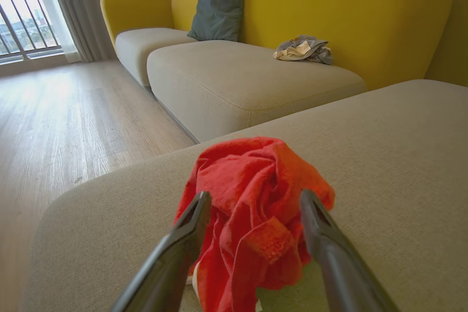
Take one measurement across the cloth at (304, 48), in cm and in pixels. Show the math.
True size ~ 18.4 cm
Opposite edges: (278, 46), (330, 51)
Size in the image = sqrt((330 - 278)**2 + (51 - 46)**2) = 52 px
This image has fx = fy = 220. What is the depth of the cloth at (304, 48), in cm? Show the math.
Distance = focal length * true size / size in the image = 220 * 18.4 / 52 = 77.8 cm
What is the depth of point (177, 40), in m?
1.375
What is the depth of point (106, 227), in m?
0.255
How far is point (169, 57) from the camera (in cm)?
100.3
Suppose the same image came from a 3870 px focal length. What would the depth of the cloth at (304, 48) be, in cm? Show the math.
Distance = focal length * true size / size in the image = 3870 * 18.4 / 52 = 1369.4 cm
